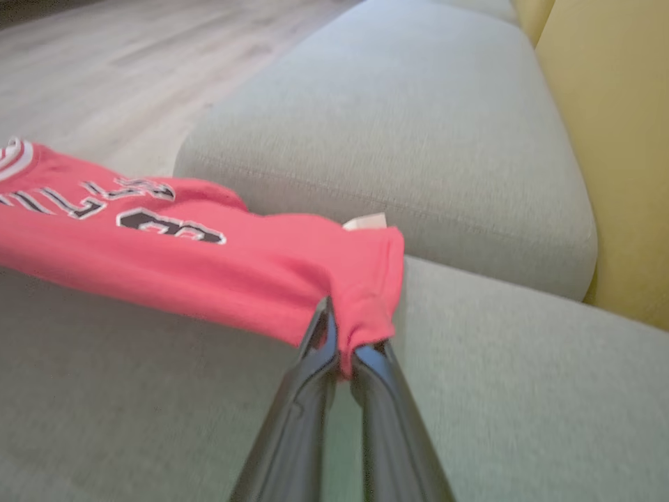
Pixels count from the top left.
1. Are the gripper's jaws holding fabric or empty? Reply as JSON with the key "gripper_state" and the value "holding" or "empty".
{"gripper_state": "holding"}
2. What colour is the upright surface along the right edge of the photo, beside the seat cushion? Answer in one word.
Yellow
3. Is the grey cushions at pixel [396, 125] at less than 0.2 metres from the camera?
No.
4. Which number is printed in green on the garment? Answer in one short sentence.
The number on the garment is printed in black with a white outline, not green.
